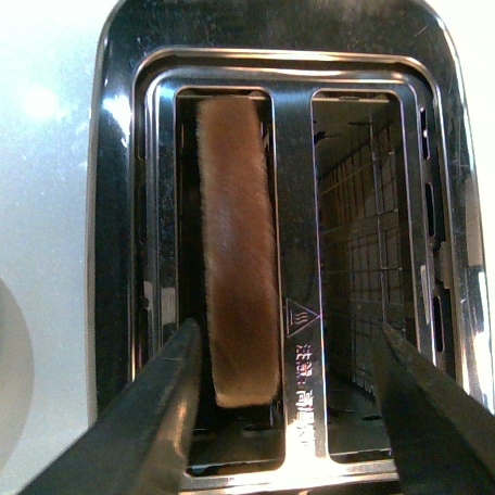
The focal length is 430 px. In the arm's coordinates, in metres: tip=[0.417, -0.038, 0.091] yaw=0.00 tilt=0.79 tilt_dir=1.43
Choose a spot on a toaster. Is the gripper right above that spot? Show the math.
Toaster: pixel (279, 40)
Where the gripper would land: (251, 340)
Gap right in the image ~ 0.007 m
Gap up in the image ~ 0.114 m
Image right, in the arm's axes = (cos(yaw), sin(yaw)) = (cos(0.00), sin(0.00)) = (1.000, 0.000)
Image up, in the arm's axes = (-sin(yaw), cos(yaw)) = (0.000, 1.000)
Move = gap right * image right + gap up * image up = 0.007 * (1.000, 0.000) + 0.114 * (0.000, 1.000) = (0.007, 0.114) m
New position = tip + move = (0.417, -0.038) + (0.007, 0.114) = (0.424, 0.076) m
Distance to move = sqrt(0.007**2 + 0.114**2) = 0.114 m
Lined up (within 0.02 m)? 0.114 >= 0.02, so no
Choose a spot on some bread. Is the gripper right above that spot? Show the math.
Bread: pixel (235, 245)
Where the gripper would land: (251, 340)
Gap right in the image ~ -0.007 m
Gap up in the image ~ 0.033 m
Image right, in the arm's axes = (cos(yaw), sin(yaw)) = (cos(0.00), sin(0.00)) = (1.000, 0.000)
Image up, in the arm's axes = (-sin(yaw), cos(yaw)) = (0.000, 1.000)
Move = gap right * image right + gap up * image up = -0.007 * (1.000, 0.000) + 0.033 * (0.000, 1.000) = (-0.007, 0.033) m
New position = tip + move = (0.417, -0.038) + (-0.007, 0.033) = (0.410, -0.005) m
Distance to move = sqrt((-0.007)**2 + 0.033**2) = 0.034 m
Lined up (within 0.02 m)? 0.034 >= 0.02, so no
